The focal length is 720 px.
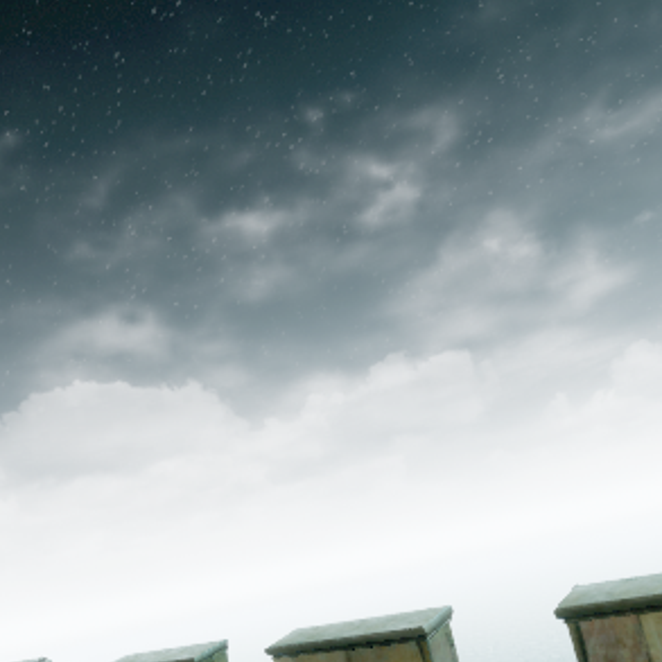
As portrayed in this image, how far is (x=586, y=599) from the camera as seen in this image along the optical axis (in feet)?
21.8

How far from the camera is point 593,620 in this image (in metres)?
6.50

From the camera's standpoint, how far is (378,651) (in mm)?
7758

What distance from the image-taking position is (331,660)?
26.6 ft

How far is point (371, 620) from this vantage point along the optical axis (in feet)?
27.5
